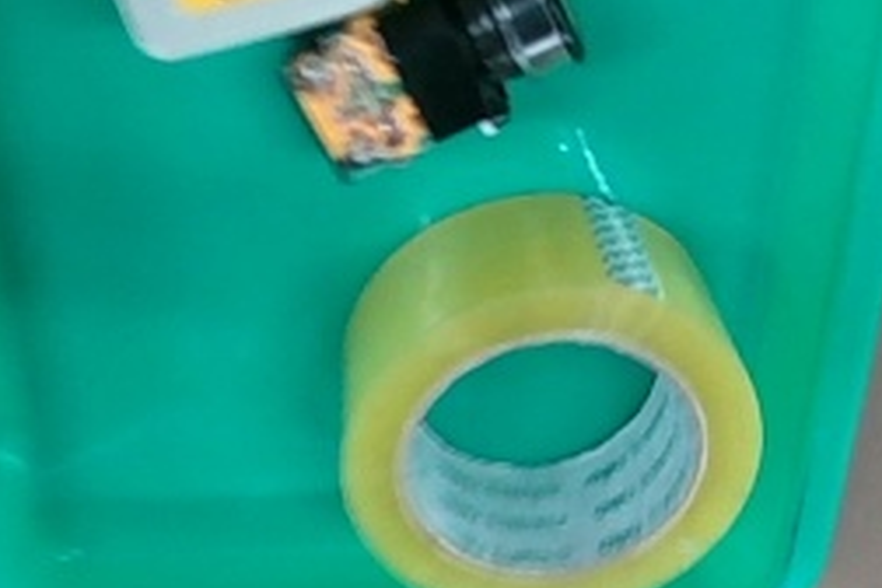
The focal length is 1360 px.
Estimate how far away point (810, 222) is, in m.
0.36
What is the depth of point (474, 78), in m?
0.32
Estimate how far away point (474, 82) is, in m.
0.32
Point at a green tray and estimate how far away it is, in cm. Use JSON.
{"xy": [117, 260], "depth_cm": 37.3}
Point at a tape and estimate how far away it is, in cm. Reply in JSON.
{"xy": [586, 533], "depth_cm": 39.1}
